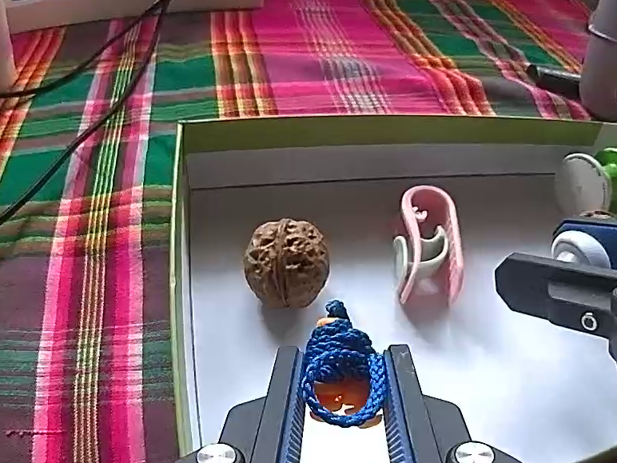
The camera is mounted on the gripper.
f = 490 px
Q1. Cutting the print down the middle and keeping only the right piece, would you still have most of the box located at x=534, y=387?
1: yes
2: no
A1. 1

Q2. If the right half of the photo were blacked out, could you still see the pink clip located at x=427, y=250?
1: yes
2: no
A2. 2

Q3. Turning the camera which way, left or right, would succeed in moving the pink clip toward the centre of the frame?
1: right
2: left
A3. 1

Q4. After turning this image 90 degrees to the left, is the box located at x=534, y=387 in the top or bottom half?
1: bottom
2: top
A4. 2

